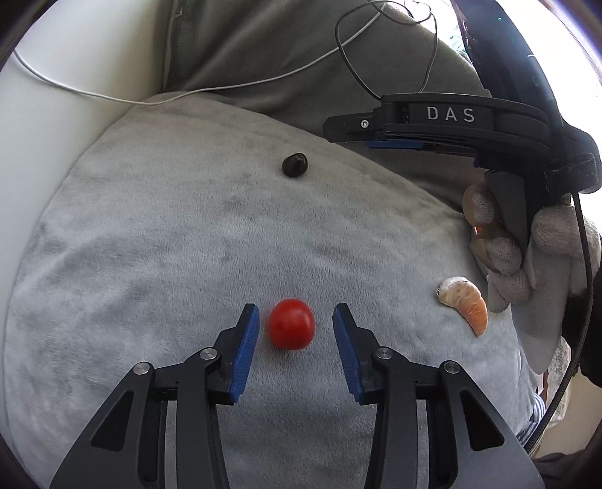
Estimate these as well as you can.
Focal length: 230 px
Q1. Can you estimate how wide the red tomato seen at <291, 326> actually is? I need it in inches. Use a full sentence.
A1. A grasp on the red tomato seen at <291, 326> requires a jaw opening of about 1.1 in.

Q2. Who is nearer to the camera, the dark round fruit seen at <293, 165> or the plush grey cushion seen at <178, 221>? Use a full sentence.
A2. Of the dark round fruit seen at <293, 165> and the plush grey cushion seen at <178, 221>, the lower depth value goes to the plush grey cushion.

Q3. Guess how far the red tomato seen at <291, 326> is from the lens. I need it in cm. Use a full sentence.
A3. The camera sees the red tomato seen at <291, 326> at a depth of 12.9 cm.

